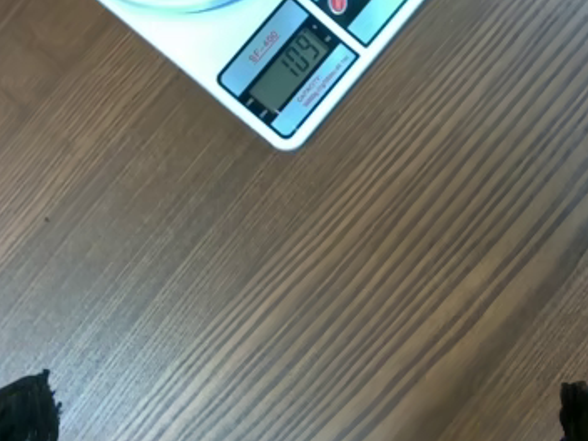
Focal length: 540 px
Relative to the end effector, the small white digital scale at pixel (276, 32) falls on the left.
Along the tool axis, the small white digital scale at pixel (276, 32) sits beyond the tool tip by 261 mm.
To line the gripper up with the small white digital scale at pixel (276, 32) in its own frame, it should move 26 mm left and 30 mm up.
